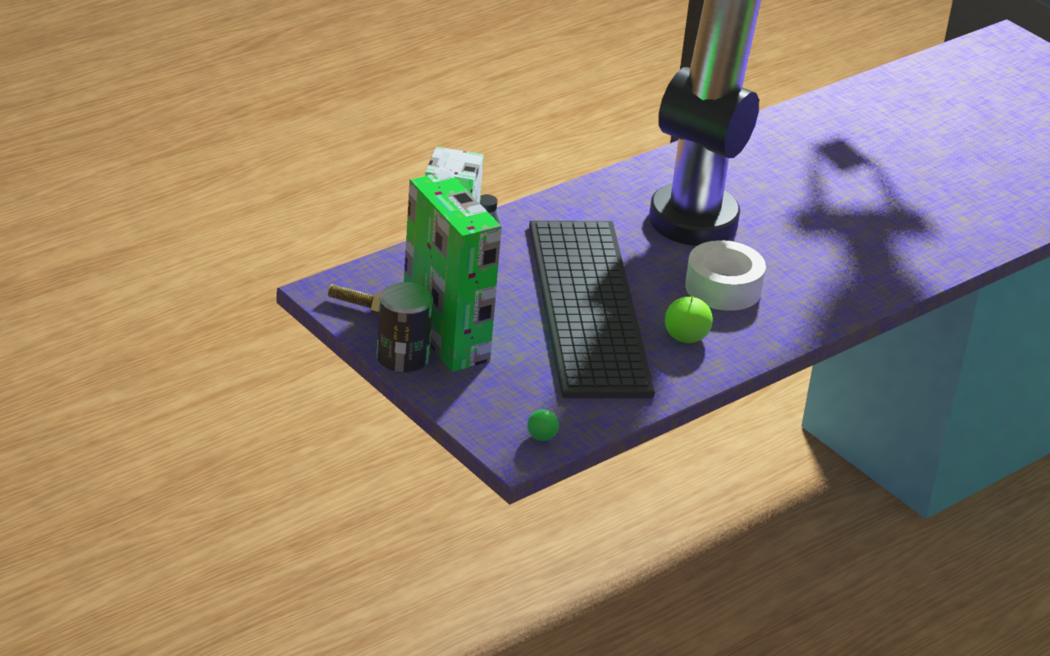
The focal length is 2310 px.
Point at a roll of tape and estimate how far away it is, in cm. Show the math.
Position in the image: (728, 263)
Edges: (687, 270), (763, 281)
Size in pixels = √((763 - 687)² + (281 - 270)²) = 77 px
True size ≈ 11.2 cm
Distance = focal length · true size / size in pixels = 2310 · 11.2 / 77 = 336.0 cm
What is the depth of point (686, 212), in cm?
355.3
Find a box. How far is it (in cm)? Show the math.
Position in the image: (454, 266)
Edges: (446, 364), (456, 179)
Size in pixels = √((456 - 446)² + (364 - 179)²) = 185 px
True size ≈ 26.1 cm
Distance = focal length · true size / size in pixels = 2310 · 26.1 / 185 = 325.9 cm
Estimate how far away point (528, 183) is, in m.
5.041
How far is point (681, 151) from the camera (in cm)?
350.9
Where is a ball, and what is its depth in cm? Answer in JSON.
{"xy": [543, 425], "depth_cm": 310.2}
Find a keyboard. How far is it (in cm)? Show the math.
Position in the image: (590, 311)
Edges: (546, 317), (632, 301)
Size in pixels = √((632 - 546)² + (317 - 301)²) = 87 px
True size ≈ 13.3 cm
Distance = focal length · true size / size in pixels = 2310 · 13.3 / 87 = 353.1 cm
